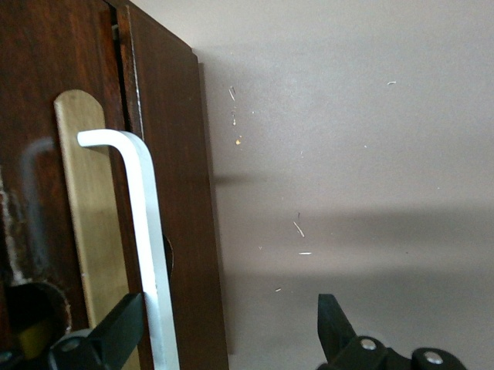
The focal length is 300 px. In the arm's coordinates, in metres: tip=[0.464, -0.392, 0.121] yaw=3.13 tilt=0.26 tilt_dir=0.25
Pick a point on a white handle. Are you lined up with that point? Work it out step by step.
White handle: at (147, 240)
Going straight down, the gripper lands at: (272, 232)
Error right in the image ≈ -0.030 m
Error up in the image ≈ 0.043 m (measured in the arm's xy plane; from this camera angle, the point appears below the landing spot)
Image right, in the arm's axes = (cos(yaw), sin(yaw)) = (cos(3.13), sin(3.13)) = (-1.000, 0.012)
Image up, in the arm's axes = (-sin(yaw), cos(yaw)) = (-0.012, -1.000)
Move = error right × image right + error up × image up = -0.030 × (-1.000, 0.012) + 0.043 × (-0.012, -1.000) = (0.029, -0.043) m
Target = tip + move = (0.464, -0.392) + (0.029, -0.043) = (0.493, -0.435) m
Distance to move = √(0.029² + (-0.043)²) = 0.052 m
Lined up (within 0.02 m)? 0.052 ≥ 0.02, so no
